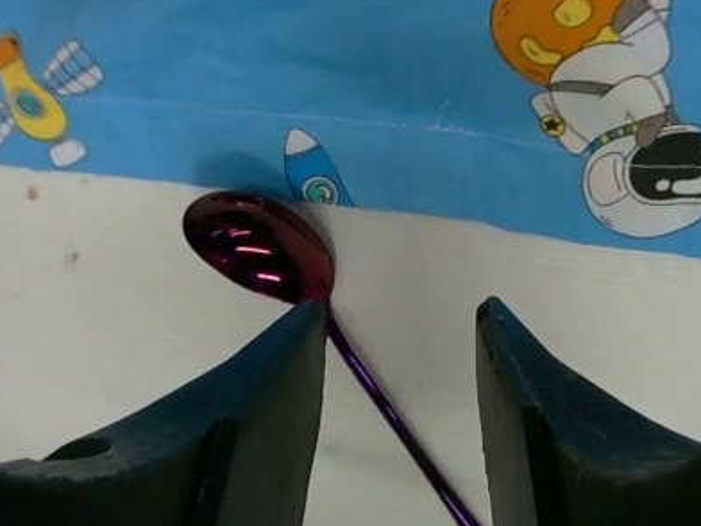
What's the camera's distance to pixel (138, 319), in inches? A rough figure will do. Roughly 11 inches
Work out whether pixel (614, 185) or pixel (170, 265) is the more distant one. Pixel (170, 265)
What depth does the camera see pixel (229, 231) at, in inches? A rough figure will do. Roughly 9 inches
